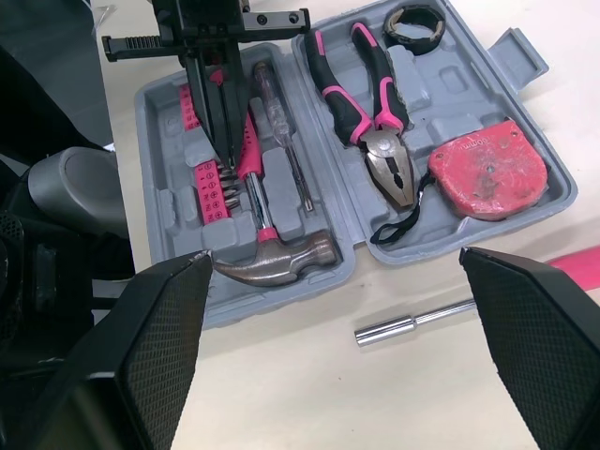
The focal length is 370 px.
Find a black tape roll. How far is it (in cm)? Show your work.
Location: (417, 19)
Edges: (385, 18), (441, 37)
Apparent size = √((441 - 385)² + (37 - 18)²) = 59 px
True size ≈ 4.4 cm
Distance from the camera = focal length × true size / apparent size = 370 × 4.4 / 59 = 27.6 cm
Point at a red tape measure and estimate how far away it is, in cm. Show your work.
Location: (487, 172)
Edges: (442, 193), (538, 153)
Apparent size = √((538 - 442)² + (193 - 153)²) = 104 px
True size ≈ 5.8 cm
Distance from the camera = focal length × true size / apparent size = 370 × 5.8 / 104 = 20.6 cm
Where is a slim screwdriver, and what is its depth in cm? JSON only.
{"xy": [282, 131], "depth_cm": 25.3}
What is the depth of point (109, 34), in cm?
34.6
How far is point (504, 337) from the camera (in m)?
0.082
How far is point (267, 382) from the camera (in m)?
0.214
